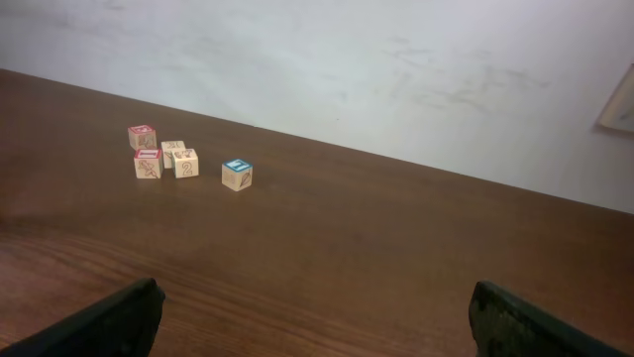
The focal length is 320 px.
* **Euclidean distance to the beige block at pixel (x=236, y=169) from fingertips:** 0.359 m
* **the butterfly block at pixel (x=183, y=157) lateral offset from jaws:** 0.182 m left
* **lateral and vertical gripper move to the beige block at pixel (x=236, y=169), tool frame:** 0.108 m left and 0.099 m down
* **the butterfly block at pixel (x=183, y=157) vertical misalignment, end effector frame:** 0.087 m down
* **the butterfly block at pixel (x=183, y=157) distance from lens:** 0.442 m
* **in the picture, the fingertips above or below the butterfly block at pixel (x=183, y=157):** below
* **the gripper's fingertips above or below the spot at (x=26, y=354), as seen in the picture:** above
